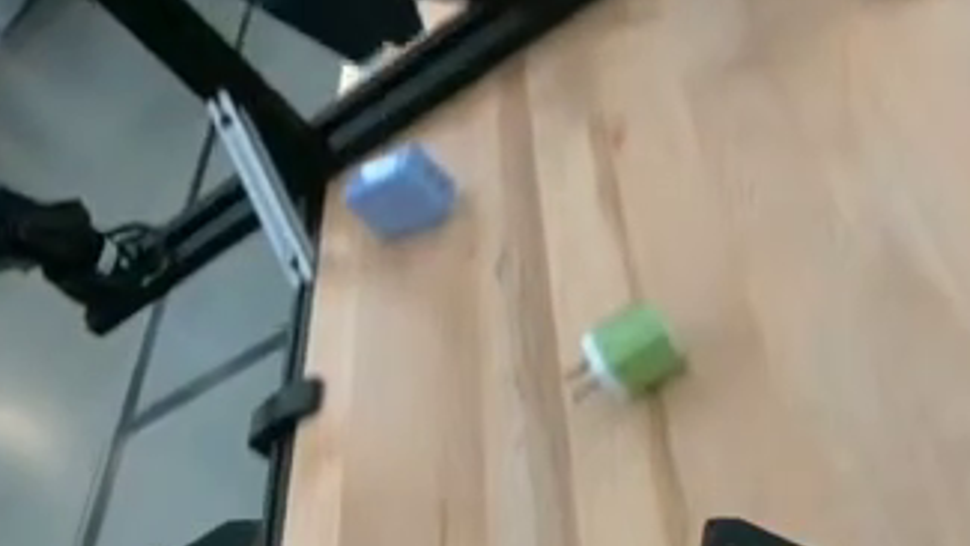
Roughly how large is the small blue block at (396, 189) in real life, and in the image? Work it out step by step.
Real span: about 5.7 cm
Edge pixels: (369, 162), (433, 225)
Span in the image = sqrt((433 - 369)^2 + (225 - 162)^2) = 90 px
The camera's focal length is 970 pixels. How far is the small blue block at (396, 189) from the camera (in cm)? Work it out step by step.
Distance = focal length * real span / span in the image = 970 * 5.7 / 90 = 61.4 cm
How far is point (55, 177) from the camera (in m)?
4.079
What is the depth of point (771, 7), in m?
0.520
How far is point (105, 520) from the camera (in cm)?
243.1
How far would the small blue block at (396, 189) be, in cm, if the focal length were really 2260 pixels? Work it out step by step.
Distance = focal length * real span / span in the image = 2260 * 5.7 / 90 = 143.1 cm
